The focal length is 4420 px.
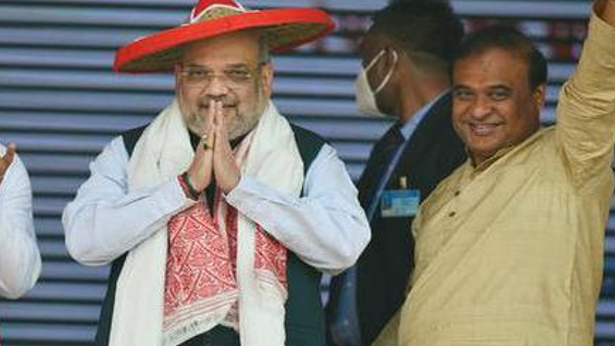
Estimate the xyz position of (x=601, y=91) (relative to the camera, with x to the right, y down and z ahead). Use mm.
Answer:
(794, -220, 11947)

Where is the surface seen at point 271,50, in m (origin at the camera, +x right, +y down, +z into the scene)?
(-0.11, -0.38, 13.73)

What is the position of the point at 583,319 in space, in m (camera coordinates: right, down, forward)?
(0.77, 0.41, 12.32)

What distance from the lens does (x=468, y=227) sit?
41.2ft

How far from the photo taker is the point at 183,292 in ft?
41.4

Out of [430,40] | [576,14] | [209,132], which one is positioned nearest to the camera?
[209,132]

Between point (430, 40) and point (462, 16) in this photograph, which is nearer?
point (430, 40)

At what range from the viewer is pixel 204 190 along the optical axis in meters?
12.9

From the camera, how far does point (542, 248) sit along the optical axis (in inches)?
484

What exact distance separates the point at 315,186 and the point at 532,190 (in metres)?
0.78

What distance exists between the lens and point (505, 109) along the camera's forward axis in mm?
12819

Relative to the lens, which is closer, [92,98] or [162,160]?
[162,160]

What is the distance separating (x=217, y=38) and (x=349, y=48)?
16.9 ft

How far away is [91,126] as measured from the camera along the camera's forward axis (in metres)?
18.1

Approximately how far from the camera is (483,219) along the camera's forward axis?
12.5 metres

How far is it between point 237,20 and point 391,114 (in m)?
2.43

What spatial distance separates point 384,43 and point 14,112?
3.22 metres

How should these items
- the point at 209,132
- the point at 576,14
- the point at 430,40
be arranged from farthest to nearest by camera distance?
the point at 576,14
the point at 430,40
the point at 209,132

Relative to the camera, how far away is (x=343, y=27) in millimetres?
18113

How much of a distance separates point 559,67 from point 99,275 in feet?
6.79

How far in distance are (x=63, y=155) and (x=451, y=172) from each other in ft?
13.4

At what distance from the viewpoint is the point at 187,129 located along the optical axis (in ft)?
43.1

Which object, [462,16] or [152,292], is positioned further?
[462,16]
